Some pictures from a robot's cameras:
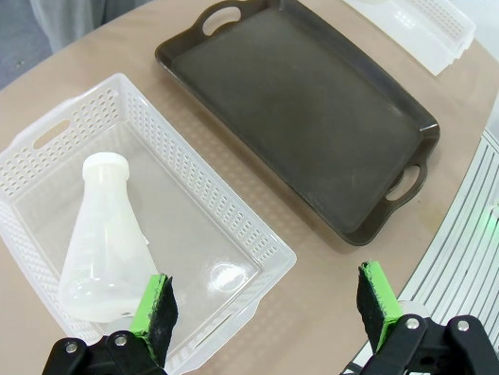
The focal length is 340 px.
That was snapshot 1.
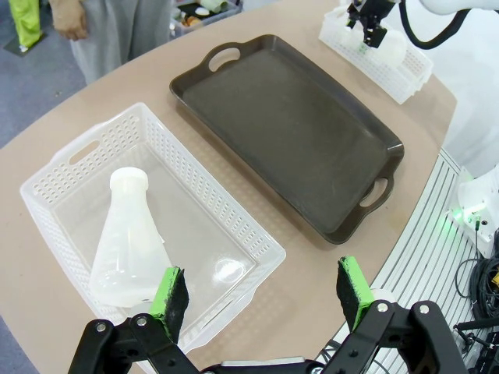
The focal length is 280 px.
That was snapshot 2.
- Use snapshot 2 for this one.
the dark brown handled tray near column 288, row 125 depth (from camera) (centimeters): 49
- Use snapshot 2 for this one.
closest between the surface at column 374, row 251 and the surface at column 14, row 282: surface at column 14, row 282
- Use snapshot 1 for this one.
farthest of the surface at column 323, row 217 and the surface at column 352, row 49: surface at column 352, row 49
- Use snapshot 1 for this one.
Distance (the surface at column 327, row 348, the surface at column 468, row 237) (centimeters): 46
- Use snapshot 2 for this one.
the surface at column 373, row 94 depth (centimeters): 59
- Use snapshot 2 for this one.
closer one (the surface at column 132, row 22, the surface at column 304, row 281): surface at column 304, row 281
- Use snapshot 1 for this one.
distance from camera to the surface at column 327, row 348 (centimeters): 37
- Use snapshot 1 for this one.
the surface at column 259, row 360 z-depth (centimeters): 35
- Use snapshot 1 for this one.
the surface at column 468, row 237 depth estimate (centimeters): 63
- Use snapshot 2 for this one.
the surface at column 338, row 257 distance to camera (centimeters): 42
